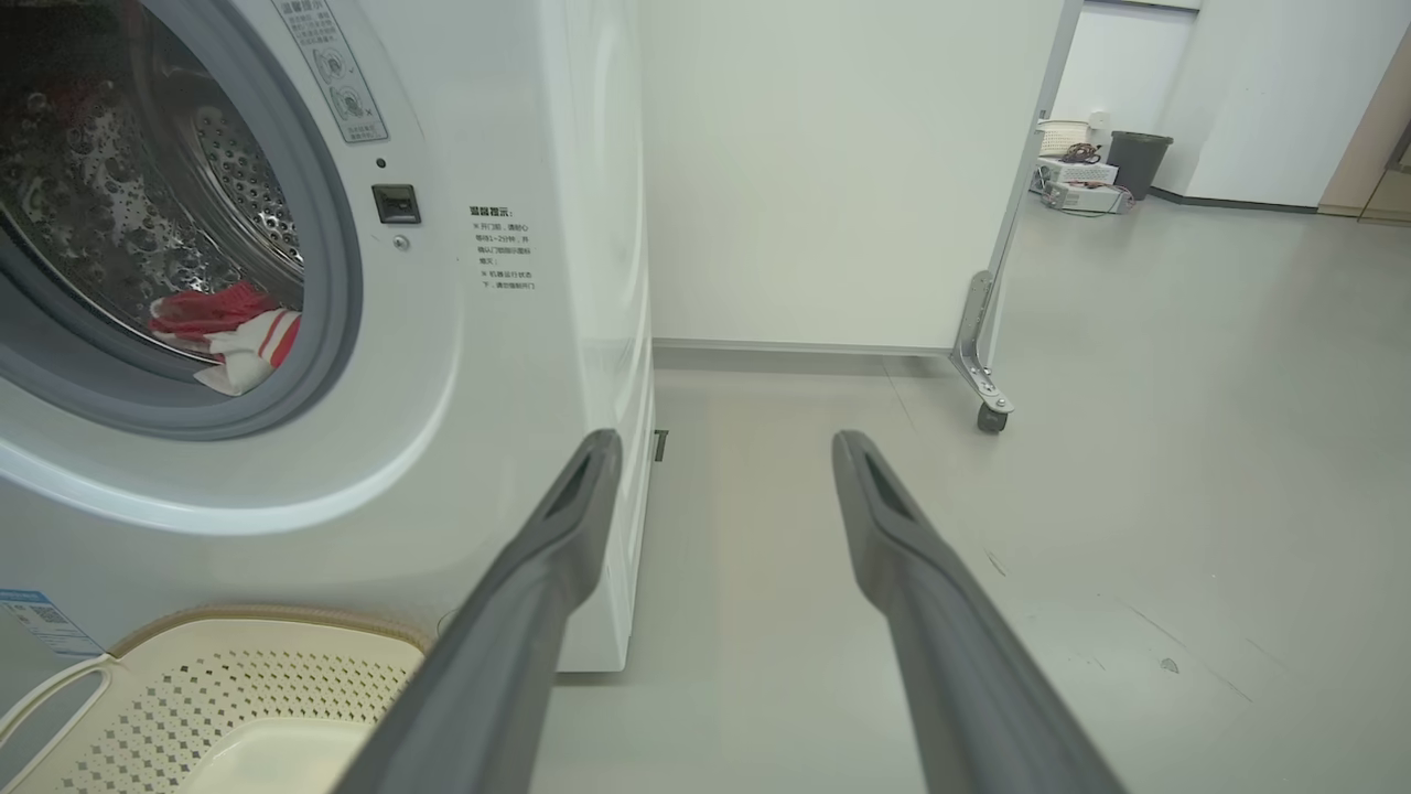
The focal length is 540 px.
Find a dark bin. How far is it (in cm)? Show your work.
Location: (1139, 150)
Endpoints: (1132, 192), (1143, 133)
Size in pixels = sqrt((1143 - 1132)^2 + (192 - 133)^2) = 60 px
Real size: about 25.2 cm
Distance from the camera = focal length * real size / size in pixels = 540 * 25.2 / 60 = 226.8 cm
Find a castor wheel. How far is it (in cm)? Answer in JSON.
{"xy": [992, 420], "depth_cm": 88.8}
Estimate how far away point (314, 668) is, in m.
0.436
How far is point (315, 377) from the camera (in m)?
0.332
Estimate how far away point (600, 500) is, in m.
0.085
